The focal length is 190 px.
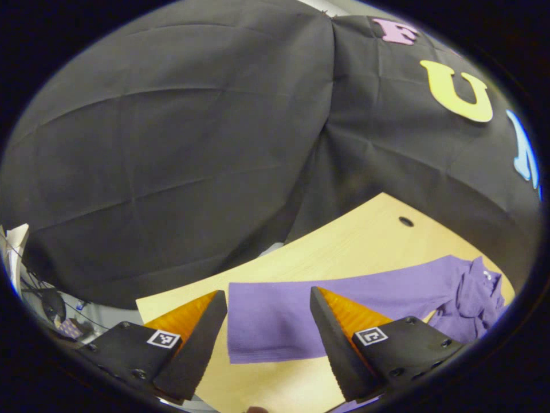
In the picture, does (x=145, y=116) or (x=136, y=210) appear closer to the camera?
(x=145, y=116)

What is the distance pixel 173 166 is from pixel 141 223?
26.7 cm

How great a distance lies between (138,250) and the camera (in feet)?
1.814

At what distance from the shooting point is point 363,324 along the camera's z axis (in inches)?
3.02

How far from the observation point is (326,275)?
0.869 ft

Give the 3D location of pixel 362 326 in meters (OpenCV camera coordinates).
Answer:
(0.052, 0.077, 0.074)

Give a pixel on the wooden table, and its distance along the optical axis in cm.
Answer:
(358, 240), 35.0 cm

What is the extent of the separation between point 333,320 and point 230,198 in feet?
2.336

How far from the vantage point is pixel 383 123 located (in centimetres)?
61.8

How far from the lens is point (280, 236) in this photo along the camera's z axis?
1.076 metres

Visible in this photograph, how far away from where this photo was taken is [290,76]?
655mm

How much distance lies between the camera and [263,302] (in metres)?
0.210

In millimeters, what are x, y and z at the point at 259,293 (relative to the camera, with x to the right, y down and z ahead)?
(-19, 132, 221)

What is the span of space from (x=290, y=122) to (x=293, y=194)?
1.416 ft

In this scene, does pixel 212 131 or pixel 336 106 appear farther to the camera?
pixel 336 106

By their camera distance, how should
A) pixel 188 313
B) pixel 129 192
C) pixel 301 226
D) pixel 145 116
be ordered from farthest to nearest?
pixel 301 226 > pixel 129 192 > pixel 145 116 > pixel 188 313

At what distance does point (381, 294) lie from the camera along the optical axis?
0.739ft

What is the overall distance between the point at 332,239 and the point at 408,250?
19.7 centimetres
